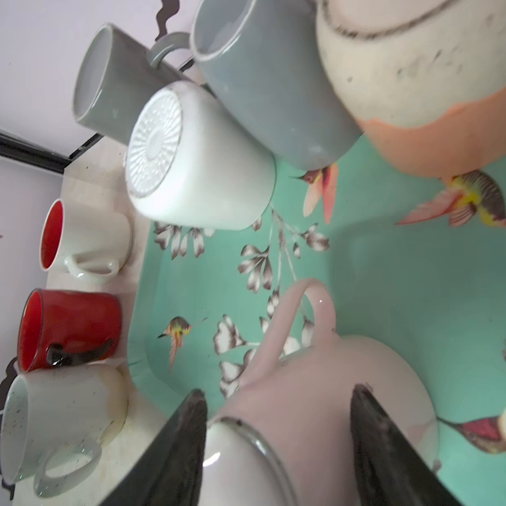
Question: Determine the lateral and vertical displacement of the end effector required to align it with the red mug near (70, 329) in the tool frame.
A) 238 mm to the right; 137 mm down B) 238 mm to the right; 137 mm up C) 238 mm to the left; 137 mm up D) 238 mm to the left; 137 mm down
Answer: D

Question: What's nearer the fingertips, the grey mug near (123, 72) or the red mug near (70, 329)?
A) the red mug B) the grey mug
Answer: B

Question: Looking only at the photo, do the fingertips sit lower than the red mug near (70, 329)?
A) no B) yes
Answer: B

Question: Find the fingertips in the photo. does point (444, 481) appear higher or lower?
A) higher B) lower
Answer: B

